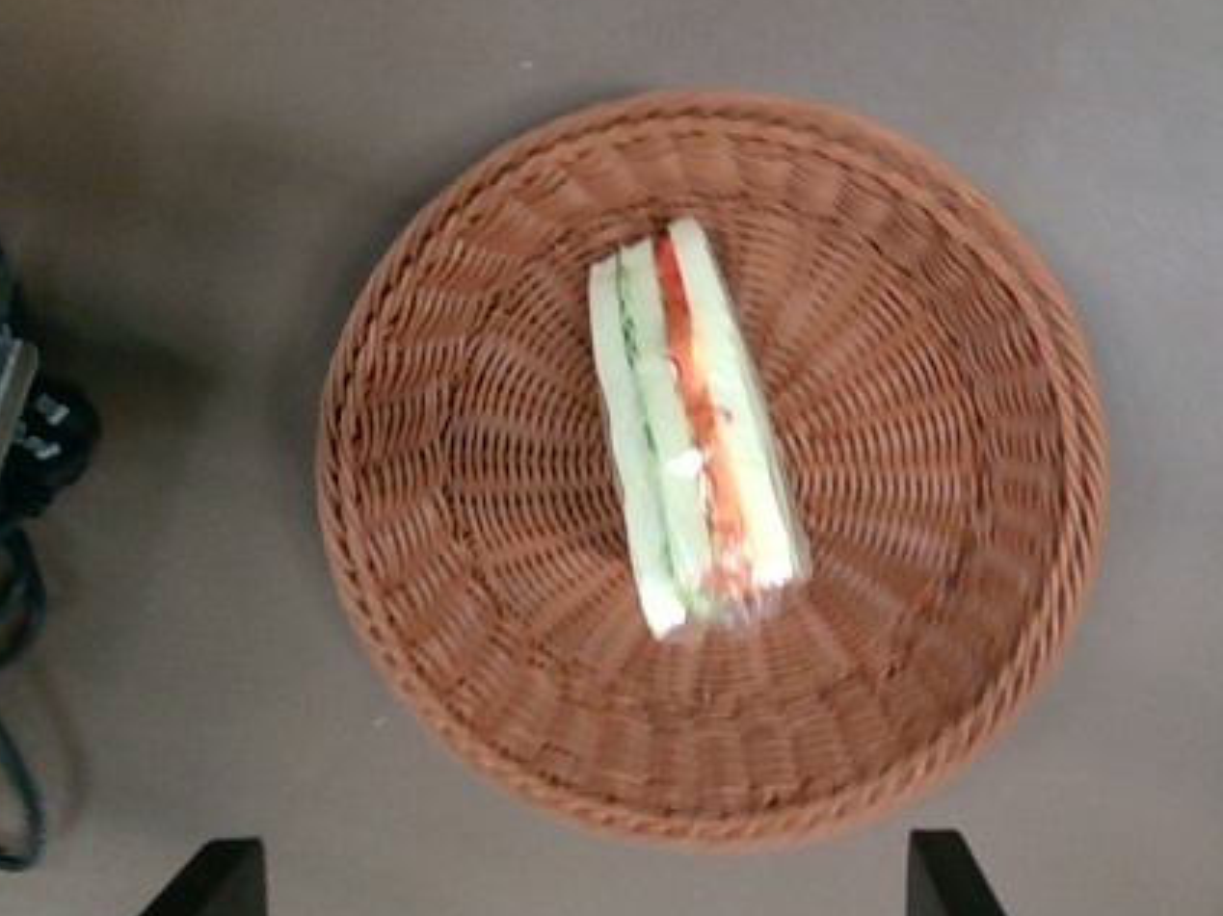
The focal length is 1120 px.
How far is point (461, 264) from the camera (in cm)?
41.5
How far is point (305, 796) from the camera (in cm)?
50.4
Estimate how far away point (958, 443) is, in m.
0.459
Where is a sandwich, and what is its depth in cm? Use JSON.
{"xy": [692, 434], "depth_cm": 36.8}
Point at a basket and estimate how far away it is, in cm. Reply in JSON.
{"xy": [452, 564], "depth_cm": 46.2}
